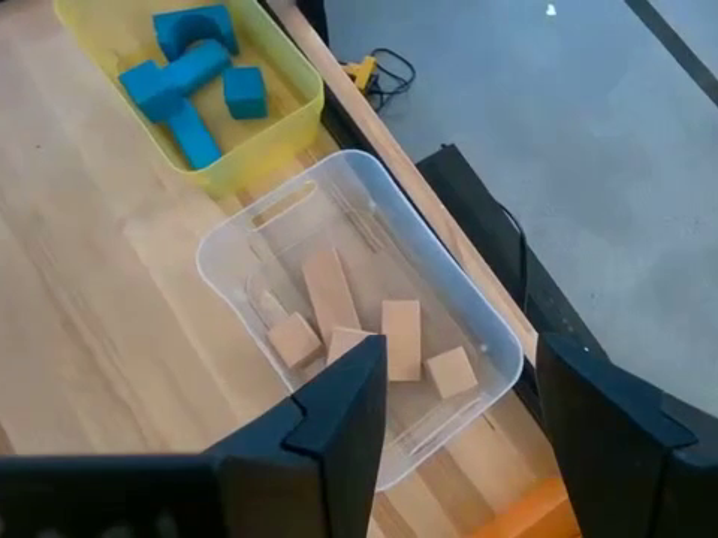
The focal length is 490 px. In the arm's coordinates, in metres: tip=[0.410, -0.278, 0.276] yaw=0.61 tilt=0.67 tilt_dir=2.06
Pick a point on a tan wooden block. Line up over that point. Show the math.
Tan wooden block: pixel (401, 311)
Going straight down, the gripper lands at: (402, 401)
Error right in the picture ≈ -0.002 m
Error up in the picture ≈ 0.066 m
Picture right, in the arm's axes = (cos(yaw), sin(yaw)) = (cos(0.61), sin(0.61)) = (0.820, 0.573)
Picture up, in the arm's axes = (-sin(yaw), cos(yaw)) = (-0.573, 0.820)
Move = error right · picture right + error up · picture up = -0.002 · (0.820, 0.573) + 0.066 · (-0.573, 0.820) = (-0.039, 0.053) m
Goal = tip + move = (0.410, -0.278) + (-0.039, 0.053) = (0.371, -0.225) m
Distance to move = √((-0.039)² + 0.053²) = 0.066 m
Lined up before the move (within 0.02 m)? 0.066 ≥ 0.02, so no
